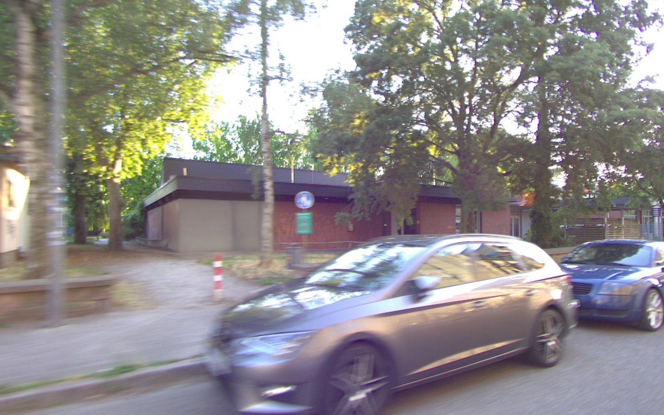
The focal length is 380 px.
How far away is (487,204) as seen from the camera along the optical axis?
13024 millimetres

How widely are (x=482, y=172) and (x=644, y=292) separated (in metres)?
8.09

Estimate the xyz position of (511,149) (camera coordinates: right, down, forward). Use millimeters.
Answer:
(6343, -1964, 13477)

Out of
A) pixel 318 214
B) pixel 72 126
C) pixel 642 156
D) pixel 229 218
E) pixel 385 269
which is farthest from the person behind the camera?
pixel 318 214

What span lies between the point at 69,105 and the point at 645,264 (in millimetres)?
11000

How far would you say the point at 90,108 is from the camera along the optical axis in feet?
27.1

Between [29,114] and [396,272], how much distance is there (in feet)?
23.0

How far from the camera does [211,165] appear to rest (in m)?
26.4

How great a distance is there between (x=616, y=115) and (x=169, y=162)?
2356 cm

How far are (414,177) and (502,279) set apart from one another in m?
11.5

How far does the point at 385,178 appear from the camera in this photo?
653 inches

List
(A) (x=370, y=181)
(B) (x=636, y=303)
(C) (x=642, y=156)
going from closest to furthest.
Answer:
(B) (x=636, y=303)
(C) (x=642, y=156)
(A) (x=370, y=181)

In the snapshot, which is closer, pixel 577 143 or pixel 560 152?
pixel 577 143

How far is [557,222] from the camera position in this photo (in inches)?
783

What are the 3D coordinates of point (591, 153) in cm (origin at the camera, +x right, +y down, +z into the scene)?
(771, -154, 1135)

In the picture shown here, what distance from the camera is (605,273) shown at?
5815mm

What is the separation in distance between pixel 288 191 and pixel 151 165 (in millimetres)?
31932

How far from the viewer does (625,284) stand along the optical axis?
221 inches

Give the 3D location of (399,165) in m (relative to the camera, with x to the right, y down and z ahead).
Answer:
(2.63, -1.56, 14.74)

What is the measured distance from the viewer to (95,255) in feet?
48.5

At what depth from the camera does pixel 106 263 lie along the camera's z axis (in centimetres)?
1214

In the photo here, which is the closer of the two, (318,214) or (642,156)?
(642,156)

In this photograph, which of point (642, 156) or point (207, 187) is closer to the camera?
point (642, 156)
